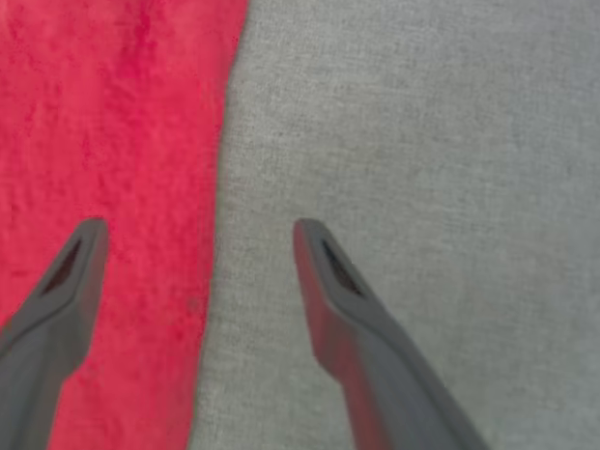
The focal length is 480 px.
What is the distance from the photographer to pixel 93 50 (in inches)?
7.61

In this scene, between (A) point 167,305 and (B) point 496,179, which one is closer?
(A) point 167,305

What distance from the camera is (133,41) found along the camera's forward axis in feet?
0.648

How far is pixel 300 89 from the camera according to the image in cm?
20.9

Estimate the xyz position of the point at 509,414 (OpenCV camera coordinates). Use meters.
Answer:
(0.082, 0.076, 0.211)

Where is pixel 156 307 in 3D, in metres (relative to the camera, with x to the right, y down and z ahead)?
(-0.058, 0.034, 0.187)

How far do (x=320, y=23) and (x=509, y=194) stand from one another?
0.359 feet

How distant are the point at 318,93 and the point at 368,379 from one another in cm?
15.5

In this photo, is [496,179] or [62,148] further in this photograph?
[496,179]

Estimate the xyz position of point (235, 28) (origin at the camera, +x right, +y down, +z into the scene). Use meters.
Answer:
(-0.029, -0.088, 0.207)

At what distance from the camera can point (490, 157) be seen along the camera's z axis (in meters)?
0.220

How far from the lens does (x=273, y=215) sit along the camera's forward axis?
20.0cm

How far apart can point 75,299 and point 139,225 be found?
0.372 feet

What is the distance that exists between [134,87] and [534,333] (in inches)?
7.73

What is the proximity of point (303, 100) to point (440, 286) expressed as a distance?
96 millimetres

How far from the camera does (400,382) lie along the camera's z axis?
0.076 meters

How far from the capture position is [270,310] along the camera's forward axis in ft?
0.644

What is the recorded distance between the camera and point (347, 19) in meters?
0.217

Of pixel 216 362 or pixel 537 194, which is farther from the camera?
pixel 537 194

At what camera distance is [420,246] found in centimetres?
21.0

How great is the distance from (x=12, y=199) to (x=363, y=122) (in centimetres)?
15.5
